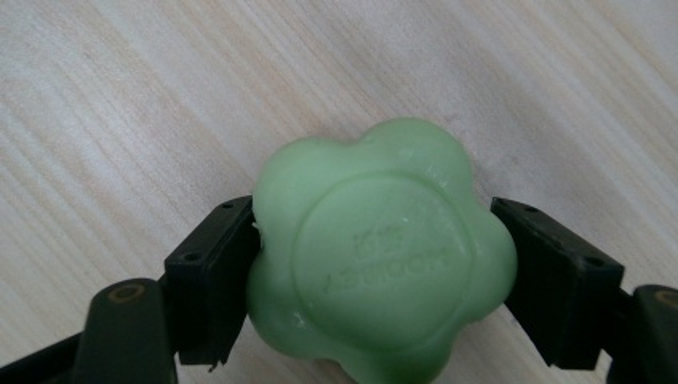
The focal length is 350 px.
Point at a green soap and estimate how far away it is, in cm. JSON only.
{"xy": [384, 266], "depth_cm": 6.6}
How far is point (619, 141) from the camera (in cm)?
11.0
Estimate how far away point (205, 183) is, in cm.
10.7
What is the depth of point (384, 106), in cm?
10.7
